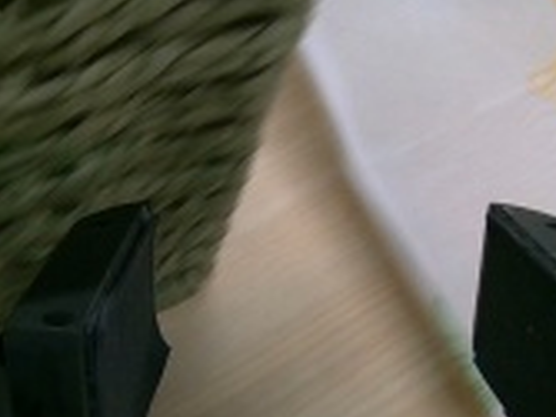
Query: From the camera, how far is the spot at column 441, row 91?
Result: 19.7 centimeters.
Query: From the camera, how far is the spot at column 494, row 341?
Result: 9.9 centimeters.
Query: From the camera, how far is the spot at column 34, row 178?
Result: 9.3 centimeters.
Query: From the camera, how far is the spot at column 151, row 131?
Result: 9.8 centimeters.
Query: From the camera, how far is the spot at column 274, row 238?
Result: 16.9 centimeters.
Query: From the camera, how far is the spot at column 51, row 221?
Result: 9.1 centimeters.
